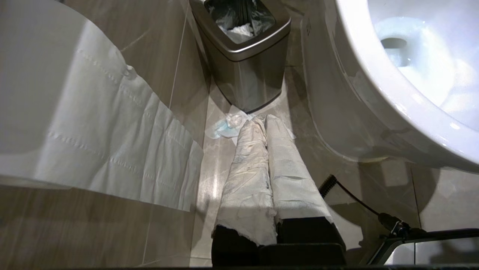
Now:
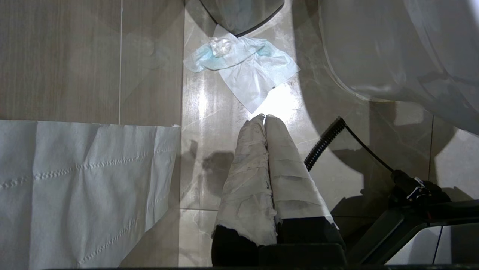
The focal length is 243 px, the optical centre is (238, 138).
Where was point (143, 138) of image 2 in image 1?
[187, 140]
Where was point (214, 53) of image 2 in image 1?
[228, 125]
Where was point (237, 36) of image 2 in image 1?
[247, 113]
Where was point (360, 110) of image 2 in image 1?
[348, 169]
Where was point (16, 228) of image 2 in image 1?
[146, 136]
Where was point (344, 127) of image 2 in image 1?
[336, 183]
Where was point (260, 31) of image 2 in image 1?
[264, 110]
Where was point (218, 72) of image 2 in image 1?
[231, 139]
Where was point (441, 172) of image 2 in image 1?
[431, 225]
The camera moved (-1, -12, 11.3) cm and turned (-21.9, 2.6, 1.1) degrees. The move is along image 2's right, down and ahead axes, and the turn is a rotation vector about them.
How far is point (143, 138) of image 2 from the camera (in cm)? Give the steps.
In image 1: (187, 140)
Lens distortion: small
Without the rotation = (187, 140) rotated by (21.9, -2.6, -1.1) degrees = (170, 43)
Shift in y = 43 − 138 = -95 px
Pixels from centre = 43 − 138 = -95 px
Depth = (focal length × move down − pixels from centre × move ahead) / shift = (243 × (-12) − (-95) × 11.3) / (-95) = (-2916 − (-1073.5)) / (-95) = -1842.5 / (-95) = 19.4 cm
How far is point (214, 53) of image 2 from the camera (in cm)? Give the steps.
In image 1: (228, 125)
Lens distortion: small
Without the rotation = (228, 125) rotated by (21.9, -2.6, -1.1) degrees = (214, 25)
Shift in y = 25 − 53 = -28 px
Pixels from centre = 25 − 138 = -113 px
Depth = (focal length × move down − pixels from centre × move ahead) / shift = (243 × (-12) − (-113) × 11.3) / (-28) = (-2916 − (-1276.9)) / (-28) = -1639.1 / (-28) = 58.5 cm
